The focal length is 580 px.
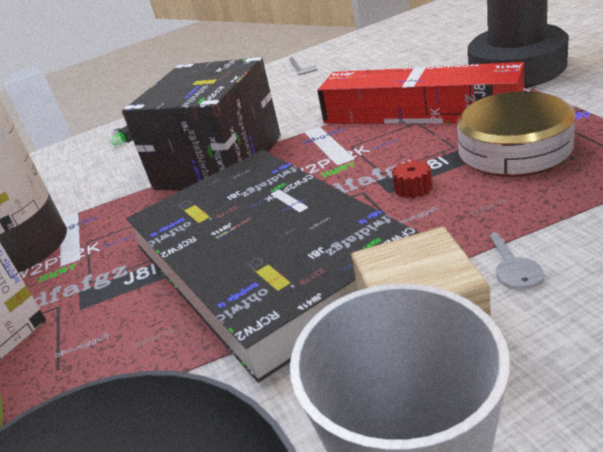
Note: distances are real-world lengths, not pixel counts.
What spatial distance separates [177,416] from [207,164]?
0.871 feet

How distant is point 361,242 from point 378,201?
3.72 inches

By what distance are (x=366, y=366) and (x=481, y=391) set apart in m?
0.050

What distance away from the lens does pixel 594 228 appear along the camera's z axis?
1.272 feet

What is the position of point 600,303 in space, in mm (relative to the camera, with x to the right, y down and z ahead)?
(167, 43, 335)

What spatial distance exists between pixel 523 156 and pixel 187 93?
280mm

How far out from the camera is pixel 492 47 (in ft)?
1.899

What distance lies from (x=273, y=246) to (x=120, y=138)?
34.9 centimetres

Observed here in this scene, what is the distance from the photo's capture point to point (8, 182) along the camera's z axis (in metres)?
0.450

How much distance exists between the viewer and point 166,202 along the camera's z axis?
46.7 centimetres

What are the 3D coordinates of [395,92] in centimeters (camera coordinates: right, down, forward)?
(8.7, -12.4, 54.5)

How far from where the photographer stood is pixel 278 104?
0.670m

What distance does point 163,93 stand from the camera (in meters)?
0.520

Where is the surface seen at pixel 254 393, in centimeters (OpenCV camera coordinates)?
(-2.6, 9.5, 32.8)

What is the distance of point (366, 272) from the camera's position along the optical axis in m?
0.311

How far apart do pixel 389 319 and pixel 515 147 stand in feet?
0.780

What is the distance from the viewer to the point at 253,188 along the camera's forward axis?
18.00 inches

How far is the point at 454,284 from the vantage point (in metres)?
0.290
